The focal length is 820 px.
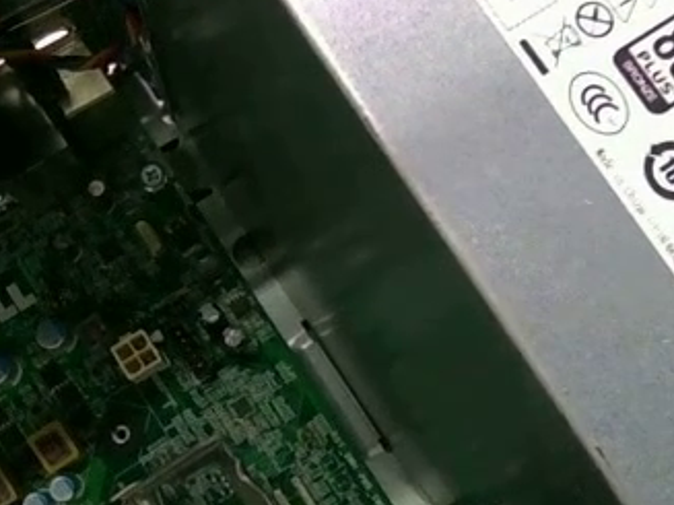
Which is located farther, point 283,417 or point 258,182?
point 283,417

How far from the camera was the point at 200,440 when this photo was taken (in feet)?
0.714

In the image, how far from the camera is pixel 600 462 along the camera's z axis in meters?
0.083

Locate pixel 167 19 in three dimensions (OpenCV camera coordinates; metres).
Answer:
(-0.032, -0.044, 0.159)

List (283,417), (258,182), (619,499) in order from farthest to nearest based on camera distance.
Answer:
(283,417) → (258,182) → (619,499)

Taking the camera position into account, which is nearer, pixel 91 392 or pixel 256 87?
pixel 256 87

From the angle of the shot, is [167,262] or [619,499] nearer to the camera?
[619,499]

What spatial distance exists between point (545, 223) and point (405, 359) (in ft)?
0.196

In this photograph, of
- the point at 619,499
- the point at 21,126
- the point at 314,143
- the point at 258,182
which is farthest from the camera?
the point at 21,126

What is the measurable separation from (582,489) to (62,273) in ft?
0.555

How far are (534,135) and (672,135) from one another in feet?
0.053

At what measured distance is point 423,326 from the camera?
4.62 inches

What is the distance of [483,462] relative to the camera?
0.435 feet

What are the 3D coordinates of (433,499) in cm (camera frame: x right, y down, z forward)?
(2.6, 6.5, 21.1)

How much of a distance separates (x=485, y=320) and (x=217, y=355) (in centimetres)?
14.3

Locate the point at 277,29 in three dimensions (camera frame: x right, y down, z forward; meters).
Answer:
(-0.007, -0.027, 0.100)

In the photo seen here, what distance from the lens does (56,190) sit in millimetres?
229

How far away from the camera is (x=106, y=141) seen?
22.8cm

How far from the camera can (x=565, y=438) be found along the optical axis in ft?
0.288

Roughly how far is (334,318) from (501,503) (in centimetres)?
6.3

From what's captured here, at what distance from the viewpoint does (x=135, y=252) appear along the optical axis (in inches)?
8.97

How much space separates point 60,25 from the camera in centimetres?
20.3
